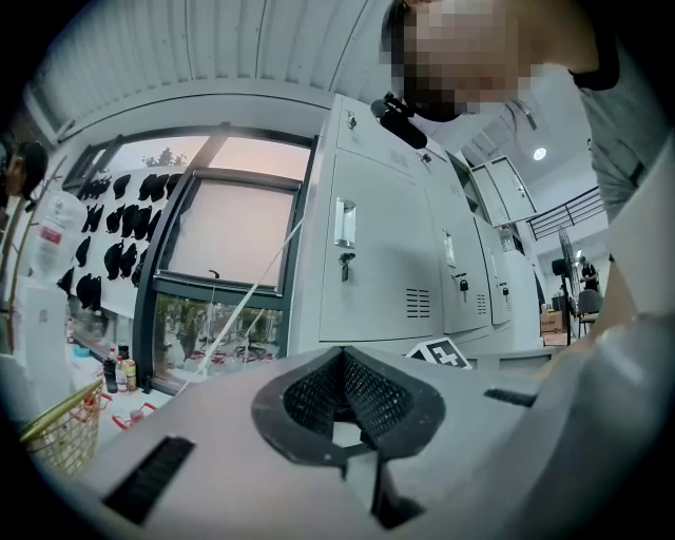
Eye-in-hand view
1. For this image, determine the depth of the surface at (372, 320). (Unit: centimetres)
27.0 centimetres.
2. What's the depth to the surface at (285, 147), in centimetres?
130.1 centimetres.
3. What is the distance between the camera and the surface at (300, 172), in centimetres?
124.8 centimetres.
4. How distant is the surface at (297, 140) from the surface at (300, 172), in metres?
0.446 metres.
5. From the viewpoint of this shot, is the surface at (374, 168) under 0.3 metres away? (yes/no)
No.
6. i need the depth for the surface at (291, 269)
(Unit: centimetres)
94.0 centimetres.
